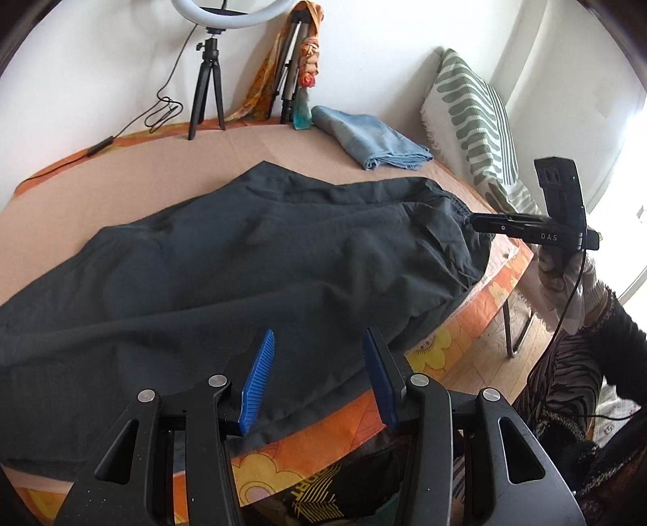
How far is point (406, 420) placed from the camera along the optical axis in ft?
0.20

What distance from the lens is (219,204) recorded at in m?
0.25

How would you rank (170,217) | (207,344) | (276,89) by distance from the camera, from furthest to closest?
(276,89) > (170,217) > (207,344)

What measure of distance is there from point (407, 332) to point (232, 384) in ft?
0.62

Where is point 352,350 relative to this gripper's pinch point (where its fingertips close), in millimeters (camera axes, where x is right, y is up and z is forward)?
(27, -34, 72)

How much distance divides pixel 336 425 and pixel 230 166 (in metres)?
0.36

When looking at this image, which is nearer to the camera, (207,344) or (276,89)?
(207,344)

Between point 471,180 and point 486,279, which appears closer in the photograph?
point 486,279

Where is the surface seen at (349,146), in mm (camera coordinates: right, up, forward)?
(58, 246, 460)

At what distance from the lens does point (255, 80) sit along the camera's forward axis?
43.3cm

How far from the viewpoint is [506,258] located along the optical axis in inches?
15.84

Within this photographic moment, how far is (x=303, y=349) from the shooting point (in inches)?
7.54

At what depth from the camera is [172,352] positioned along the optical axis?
15.6 centimetres

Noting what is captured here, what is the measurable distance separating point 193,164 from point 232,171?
70 millimetres

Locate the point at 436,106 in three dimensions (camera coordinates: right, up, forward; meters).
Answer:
(0.362, 0.506, 0.602)

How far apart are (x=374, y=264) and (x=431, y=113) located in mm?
670

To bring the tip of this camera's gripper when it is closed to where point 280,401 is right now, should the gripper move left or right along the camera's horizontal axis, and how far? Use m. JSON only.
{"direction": "left", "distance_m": 0.029}

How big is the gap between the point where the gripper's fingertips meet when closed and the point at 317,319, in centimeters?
8.1

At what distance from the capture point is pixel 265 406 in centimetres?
15.7

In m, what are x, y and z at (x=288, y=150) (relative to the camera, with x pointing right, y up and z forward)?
(-0.059, 0.214, 0.416)

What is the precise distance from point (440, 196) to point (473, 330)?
229 millimetres

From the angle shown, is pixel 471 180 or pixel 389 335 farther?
pixel 471 180

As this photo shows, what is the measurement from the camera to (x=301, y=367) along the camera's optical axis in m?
0.18

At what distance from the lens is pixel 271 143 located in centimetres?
42.3

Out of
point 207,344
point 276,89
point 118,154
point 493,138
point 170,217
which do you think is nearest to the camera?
point 207,344

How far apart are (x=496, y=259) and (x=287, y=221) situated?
38.2 cm

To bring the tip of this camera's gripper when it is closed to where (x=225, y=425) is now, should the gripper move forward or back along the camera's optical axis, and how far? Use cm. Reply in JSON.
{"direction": "back", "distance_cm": 7.0}
